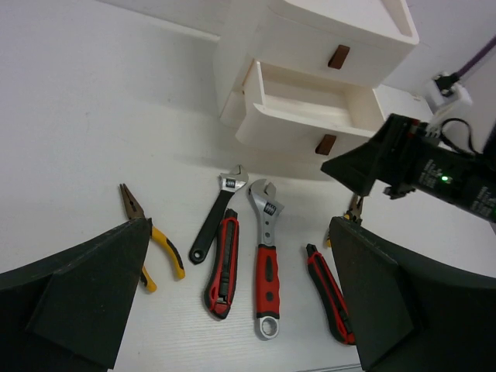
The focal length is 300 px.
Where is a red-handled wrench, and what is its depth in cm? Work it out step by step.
Position in the image: (262, 195)
Edges: (264, 179), (274, 337)
Apparent size = sqrt((274 - 264)^2 + (337 - 179)^2) = 158 px
Real size ≈ 24.9 cm
Depth = focal length * real size / apparent size = 300 * 24.9 / 158 = 47.3 cm
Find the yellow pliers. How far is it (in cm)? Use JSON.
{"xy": [135, 211], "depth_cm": 42.1}
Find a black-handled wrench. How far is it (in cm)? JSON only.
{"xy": [235, 180], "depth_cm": 50.9}
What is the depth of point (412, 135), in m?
0.332
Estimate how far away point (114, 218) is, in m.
0.415
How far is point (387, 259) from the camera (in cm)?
8.9
